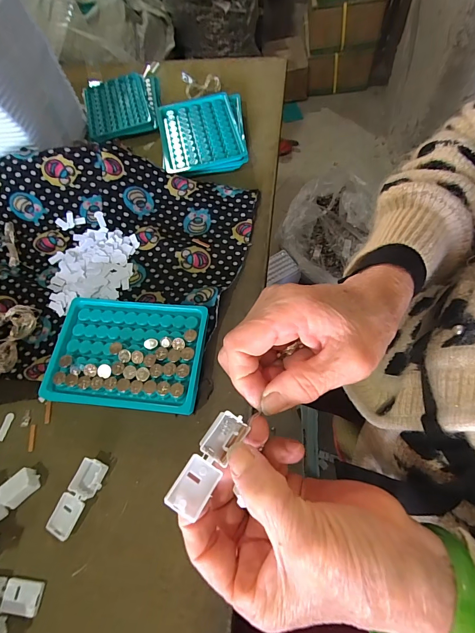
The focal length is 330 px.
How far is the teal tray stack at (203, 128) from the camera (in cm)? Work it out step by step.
Endpoints: (159, 133), (245, 133)
Real size ≈ 10.8 cm
Size in the image = 245 − 159 = 86 px
Distance = focal length × real size ÷ size in the image = 330 × 10.8 ÷ 86 = 41.4 cm
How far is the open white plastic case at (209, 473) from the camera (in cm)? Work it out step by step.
Endpoints: (240, 415), (177, 514)
Real size ≈ 6.4 cm
Size in the image = √((240 − 177)² + (514 − 415)²) = 117 px
Distance = focal length × real size ÷ size in the image = 330 × 6.4 ÷ 117 = 18.1 cm
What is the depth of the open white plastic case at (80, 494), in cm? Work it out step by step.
Endpoints: (99, 460), (54, 537)
Real size ≈ 6.9 cm
Size in the image = √((99 − 54)² + (537 − 460)²) = 89 px
Distance = focal length × real size ÷ size in the image = 330 × 6.9 ÷ 89 = 25.6 cm
